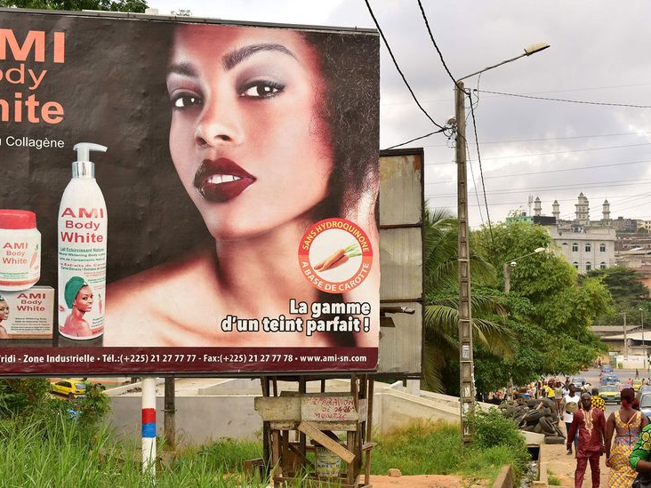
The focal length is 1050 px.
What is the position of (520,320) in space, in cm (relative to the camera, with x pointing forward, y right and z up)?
(4097, 764, -299)

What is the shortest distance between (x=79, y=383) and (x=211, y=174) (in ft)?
80.3

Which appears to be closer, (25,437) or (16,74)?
(25,437)

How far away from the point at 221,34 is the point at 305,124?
128cm

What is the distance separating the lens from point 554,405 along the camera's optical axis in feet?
94.8

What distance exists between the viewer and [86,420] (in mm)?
16235

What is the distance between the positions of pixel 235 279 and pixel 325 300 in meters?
0.97

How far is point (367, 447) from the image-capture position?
497 inches

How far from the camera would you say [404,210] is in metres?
13.2

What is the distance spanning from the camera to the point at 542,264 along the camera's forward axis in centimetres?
5879

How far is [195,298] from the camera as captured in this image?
10.7 m

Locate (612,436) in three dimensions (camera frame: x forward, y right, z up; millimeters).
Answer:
(11245, 3082, -2064)

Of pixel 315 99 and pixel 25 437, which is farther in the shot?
pixel 315 99

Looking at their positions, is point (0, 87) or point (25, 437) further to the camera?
point (0, 87)

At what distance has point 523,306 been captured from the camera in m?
41.7

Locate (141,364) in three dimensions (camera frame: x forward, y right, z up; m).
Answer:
(10.68, -1.87, -1.23)

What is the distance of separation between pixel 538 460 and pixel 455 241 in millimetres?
12915

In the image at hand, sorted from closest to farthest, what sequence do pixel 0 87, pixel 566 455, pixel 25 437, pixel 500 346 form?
pixel 25 437
pixel 0 87
pixel 566 455
pixel 500 346

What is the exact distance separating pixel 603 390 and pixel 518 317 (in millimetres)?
16612

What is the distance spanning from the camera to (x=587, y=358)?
5475 cm

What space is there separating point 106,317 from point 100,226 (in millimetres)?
927

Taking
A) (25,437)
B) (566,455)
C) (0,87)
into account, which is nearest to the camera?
(25,437)

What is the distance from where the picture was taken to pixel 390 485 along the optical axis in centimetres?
1410
